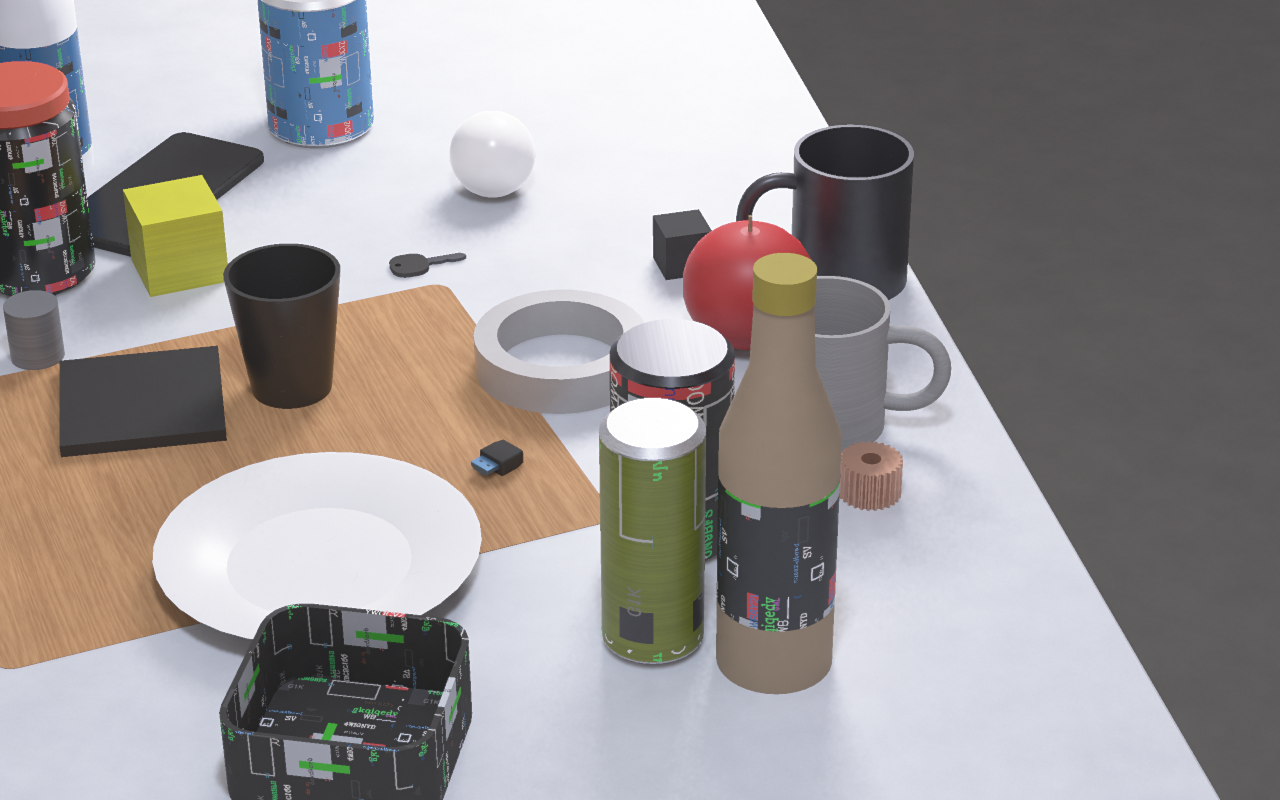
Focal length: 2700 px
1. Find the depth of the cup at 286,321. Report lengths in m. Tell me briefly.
That's 1.55m.
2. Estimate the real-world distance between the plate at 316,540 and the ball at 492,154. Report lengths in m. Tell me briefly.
Roughly 0.39m in a straight line.
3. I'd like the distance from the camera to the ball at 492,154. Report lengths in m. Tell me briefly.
Roughly 1.78m.
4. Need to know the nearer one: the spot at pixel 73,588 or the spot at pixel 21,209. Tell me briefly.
That would be the spot at pixel 73,588.
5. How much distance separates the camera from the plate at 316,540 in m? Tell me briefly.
It's about 1.47m away.
